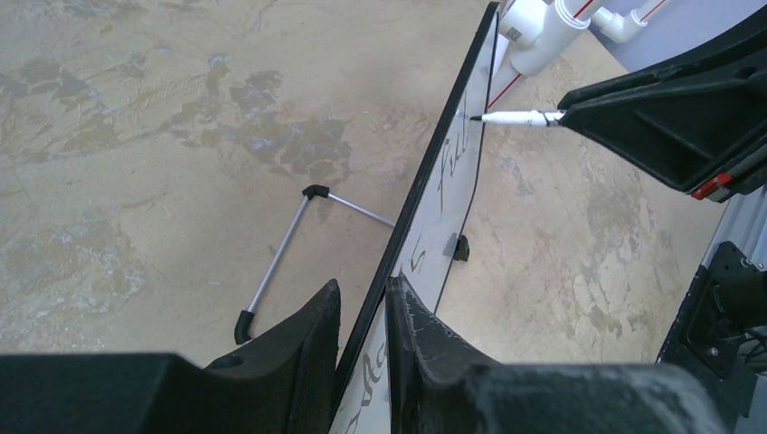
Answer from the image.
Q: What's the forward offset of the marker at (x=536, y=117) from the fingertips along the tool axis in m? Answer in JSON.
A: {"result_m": 0.115}
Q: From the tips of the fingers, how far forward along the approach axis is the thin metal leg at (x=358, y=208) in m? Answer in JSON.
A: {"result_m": 0.183}
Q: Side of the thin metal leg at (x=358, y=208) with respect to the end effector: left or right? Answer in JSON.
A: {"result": "left"}
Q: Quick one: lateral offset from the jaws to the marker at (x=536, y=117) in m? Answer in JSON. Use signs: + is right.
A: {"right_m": 0.095}
